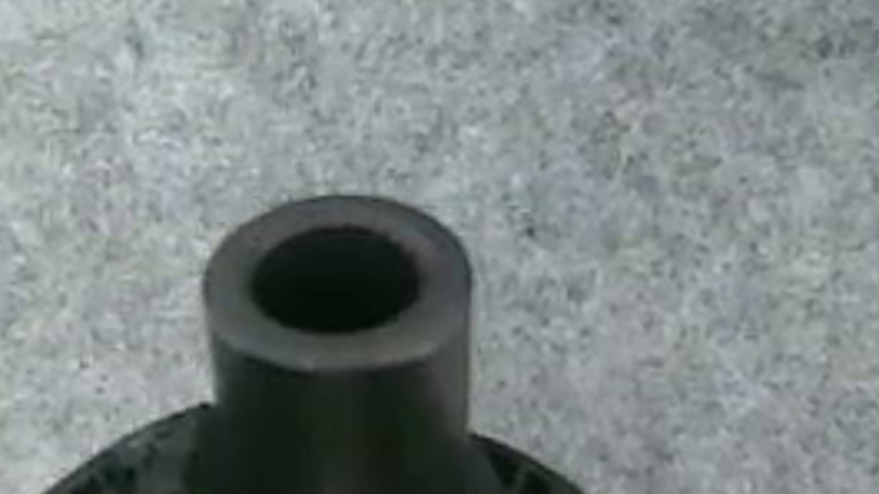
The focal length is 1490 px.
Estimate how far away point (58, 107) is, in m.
0.25
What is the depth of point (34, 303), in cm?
25.4
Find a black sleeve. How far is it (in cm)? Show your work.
Location: (336, 426)
Opposite edges: (223, 442), (472, 442)
Size in the image = 472 - 223 = 249 px
True size ≈ 2.0 cm
Distance from the camera = focal length × true size / size in the image = 1490 × 2.0 / 249 = 12.0 cm
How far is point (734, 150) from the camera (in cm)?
25.1
